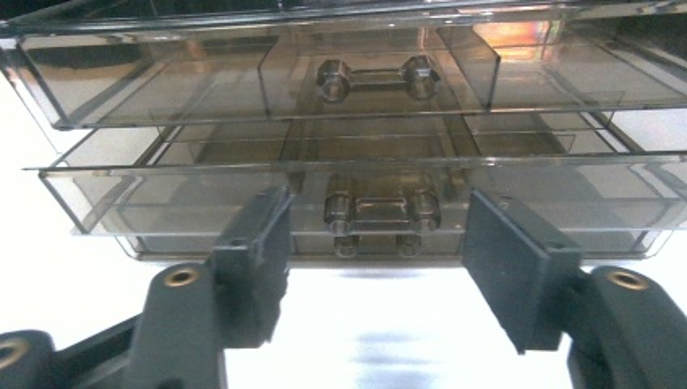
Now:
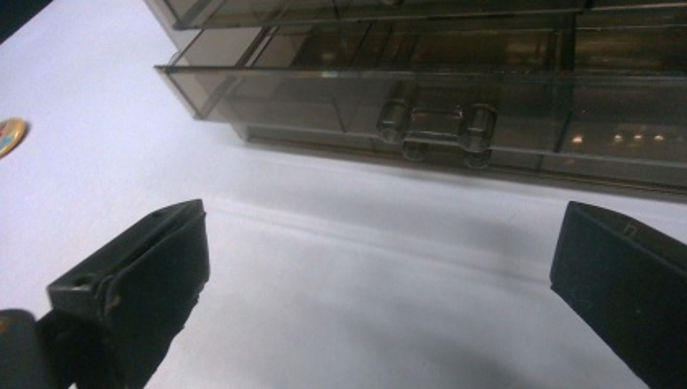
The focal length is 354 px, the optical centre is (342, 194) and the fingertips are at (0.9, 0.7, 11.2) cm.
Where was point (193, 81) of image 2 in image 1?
[75, 188]
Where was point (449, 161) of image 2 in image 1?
[381, 254]
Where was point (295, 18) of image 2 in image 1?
[203, 119]
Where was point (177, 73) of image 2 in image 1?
[56, 177]
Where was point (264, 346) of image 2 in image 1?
out of view
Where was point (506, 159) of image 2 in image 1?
[434, 245]
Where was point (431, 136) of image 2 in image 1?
[380, 224]
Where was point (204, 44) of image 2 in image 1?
[94, 146]
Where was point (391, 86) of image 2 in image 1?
[329, 180]
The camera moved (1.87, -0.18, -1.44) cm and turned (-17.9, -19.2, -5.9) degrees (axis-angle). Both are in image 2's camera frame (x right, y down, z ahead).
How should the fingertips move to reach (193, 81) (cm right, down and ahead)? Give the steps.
Same point in image 1: (75, 188)
Lens distortion: small
With the camera's turn undone = (75, 188) rotated by (17.9, 19.2, 5.9) degrees = (226, 64)
Parallax in x = 226 - 193 = 33 px
Pixels from centre = 226 - 342 = -116 px
Depth = (focal length * move right - pixels from centre * move ahead) / parallax = (354 * 1.87 - (-116) * (-1.44)) / 33 = (661.98 - 167.04) / 33 = 494.94 / 33 = 15.0 cm
Right of the camera = (x - centre x) * depth / focal length = (193 - 342) * 15.0 / 354 = -6.3 cm
Down from the camera = (y - centre y) * depth / focal length = (81 - 194) * 15.0 / 354 = -4.8 cm
From the fingertips = (right, down, depth) - fingertips = (-6.3, -4.8, 15.0) - (0.9, 0.7, 11.2) = (-7.2, -5.5, 3.8) cm
Between the fingers? no
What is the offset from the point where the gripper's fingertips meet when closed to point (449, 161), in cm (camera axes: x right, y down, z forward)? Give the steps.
Same point in image 1: (381, 254)
Lens distortion: small
With the camera's turn undone = (381, 254) rotated by (17.9, 19.2, 5.9) degrees = (510, 153)
Parallax in x = 510 - 449 = 61 px
Pixels from centre = 510 - 342 = 168 px
Depth = (focal length * move right - pixels from centre * move ahead) / parallax = (354 * 1.87 - 168 * (-1.44)) / 61 = (661.98 - (-241.92)) / 61 = 903.9 / 61 = 14.8 cm
Right of the camera = (x - centre x) * depth / focal length = (449 - 342) * 14.8 / 354 = 4.5 cm
Down from the camera = (y - centre y) * depth / focal length = (161 - 194) * 14.8 / 354 = -1.4 cm
From the fingertips = (right, down, depth) - fingertips = (4.5, -1.4, 14.8) - (0.9, 0.7, 11.2) = (3.6, -2.1, 3.6) cm
Between the fingers? no
